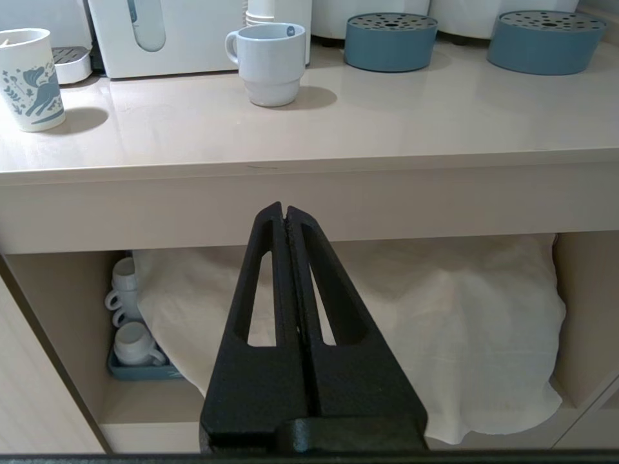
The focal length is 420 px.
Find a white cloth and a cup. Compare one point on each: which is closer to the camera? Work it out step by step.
White cloth: pixel (461, 298), depth ~ 65.4 cm
Cup: pixel (13, 52), depth ~ 39.8 cm
Comparison: 39.8 < 65.4
Closer: cup
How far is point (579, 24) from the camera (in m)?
0.530
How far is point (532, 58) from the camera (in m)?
0.524
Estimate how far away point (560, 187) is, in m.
0.408
